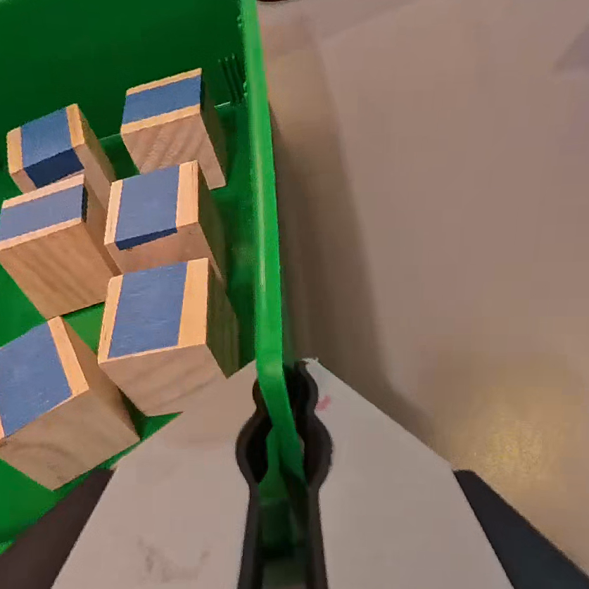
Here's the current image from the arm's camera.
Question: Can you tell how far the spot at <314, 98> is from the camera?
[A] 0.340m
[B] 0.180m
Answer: [A]

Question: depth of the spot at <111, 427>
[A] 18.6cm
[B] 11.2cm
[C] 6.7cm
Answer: [A]

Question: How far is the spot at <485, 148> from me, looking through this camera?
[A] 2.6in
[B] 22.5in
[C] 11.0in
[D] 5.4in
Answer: [C]

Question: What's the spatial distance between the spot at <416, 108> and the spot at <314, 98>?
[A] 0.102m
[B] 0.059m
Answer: [B]

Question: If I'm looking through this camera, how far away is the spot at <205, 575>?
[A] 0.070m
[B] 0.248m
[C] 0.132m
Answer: [A]

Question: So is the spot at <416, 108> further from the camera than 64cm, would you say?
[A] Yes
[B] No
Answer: [B]

